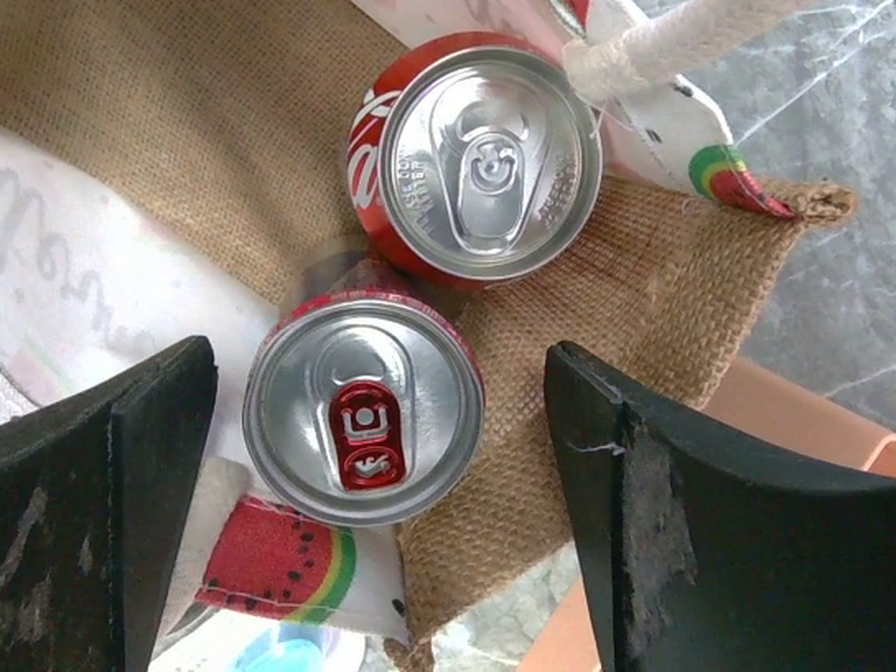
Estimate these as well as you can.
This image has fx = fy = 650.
For alignment with the canvas bag at (111, 65), would you move the gripper left or right?
A: right B: left
B

I'm aiming for the Coca-Cola can at (483, 163): left or right from here?
A: left B: right
B

